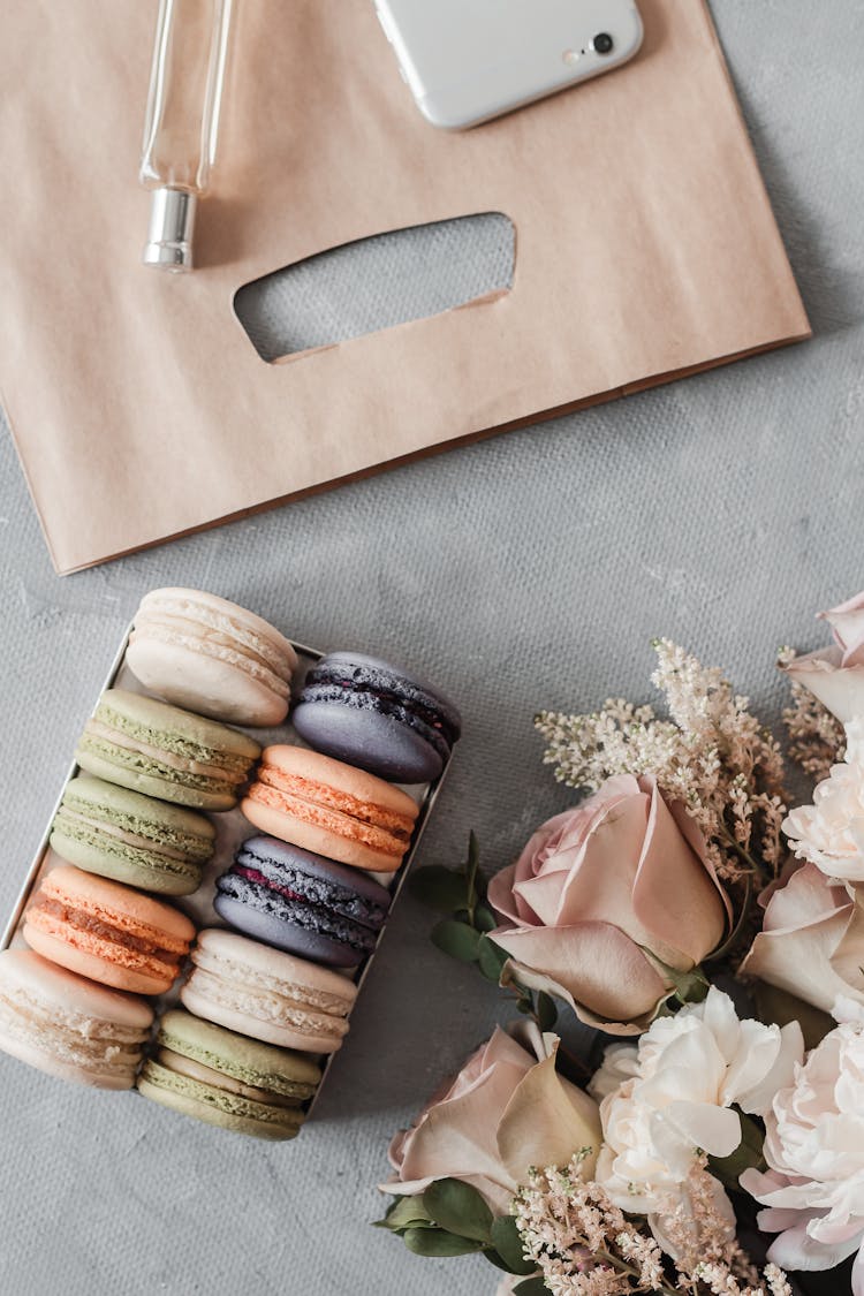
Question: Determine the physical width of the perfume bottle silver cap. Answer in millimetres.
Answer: approx. 12 mm

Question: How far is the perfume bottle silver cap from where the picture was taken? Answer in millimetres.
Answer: approx. 510 mm

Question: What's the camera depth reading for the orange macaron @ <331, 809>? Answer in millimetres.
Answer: approx. 481 mm

